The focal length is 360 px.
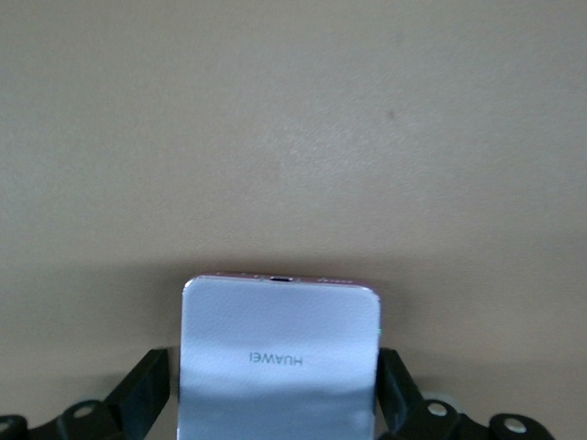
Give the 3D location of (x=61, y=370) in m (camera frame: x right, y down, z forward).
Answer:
(-0.096, 0.060, 0.145)

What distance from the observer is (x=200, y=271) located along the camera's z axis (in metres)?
0.144

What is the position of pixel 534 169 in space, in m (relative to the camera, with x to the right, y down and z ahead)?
(0.095, -0.022, 0.141)

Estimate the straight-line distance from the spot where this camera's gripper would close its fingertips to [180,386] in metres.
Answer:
0.048

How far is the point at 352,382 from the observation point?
0.128 metres

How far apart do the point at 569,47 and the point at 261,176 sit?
0.434 ft

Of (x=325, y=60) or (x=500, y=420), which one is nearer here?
(x=500, y=420)

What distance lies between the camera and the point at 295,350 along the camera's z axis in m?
0.130

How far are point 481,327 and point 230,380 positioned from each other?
10.1cm

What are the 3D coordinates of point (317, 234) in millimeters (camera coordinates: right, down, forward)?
(9, 4, 144)

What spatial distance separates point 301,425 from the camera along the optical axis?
12.9 centimetres

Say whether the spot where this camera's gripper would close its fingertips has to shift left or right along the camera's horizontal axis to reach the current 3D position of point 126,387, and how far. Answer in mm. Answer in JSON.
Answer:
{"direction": "left", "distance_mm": 48}

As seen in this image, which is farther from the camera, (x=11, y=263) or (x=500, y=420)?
(x=11, y=263)

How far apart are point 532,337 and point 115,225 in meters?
0.175

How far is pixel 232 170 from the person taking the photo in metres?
0.143

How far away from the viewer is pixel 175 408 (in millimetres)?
148

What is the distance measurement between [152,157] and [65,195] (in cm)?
3.9

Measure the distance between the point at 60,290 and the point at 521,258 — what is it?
187mm

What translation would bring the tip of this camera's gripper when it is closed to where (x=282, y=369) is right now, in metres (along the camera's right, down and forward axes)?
(0.005, -0.009, -0.034)

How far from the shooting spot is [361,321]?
0.128 meters

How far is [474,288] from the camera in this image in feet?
0.468

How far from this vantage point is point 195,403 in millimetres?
129

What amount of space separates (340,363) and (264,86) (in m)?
0.110
